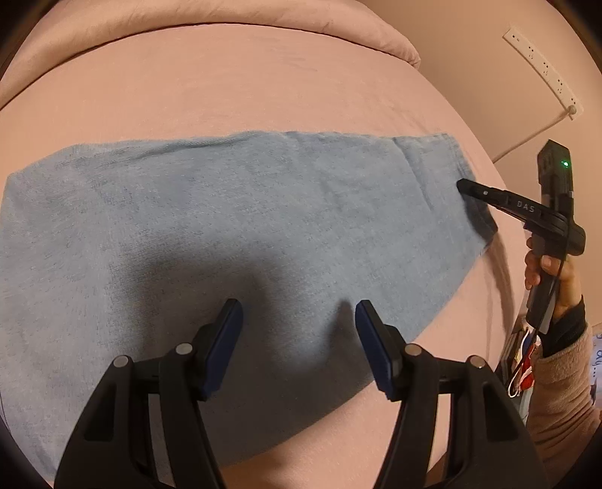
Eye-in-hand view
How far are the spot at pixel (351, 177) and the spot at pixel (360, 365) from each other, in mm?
144
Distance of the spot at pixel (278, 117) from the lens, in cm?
18.4
